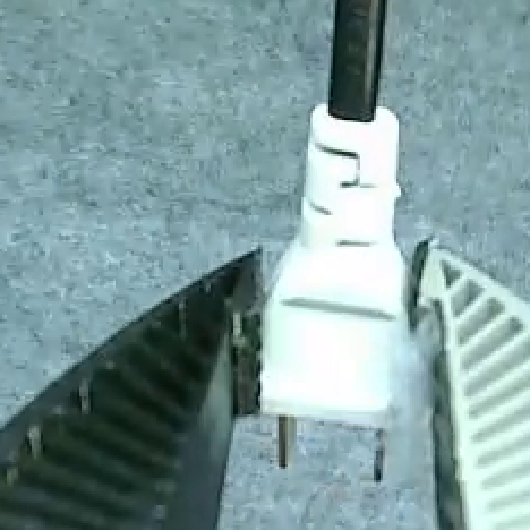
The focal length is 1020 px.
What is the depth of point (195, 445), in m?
0.10
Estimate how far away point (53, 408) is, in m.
0.09
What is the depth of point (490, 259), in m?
0.23
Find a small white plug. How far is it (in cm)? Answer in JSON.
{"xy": [334, 318], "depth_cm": 11.2}
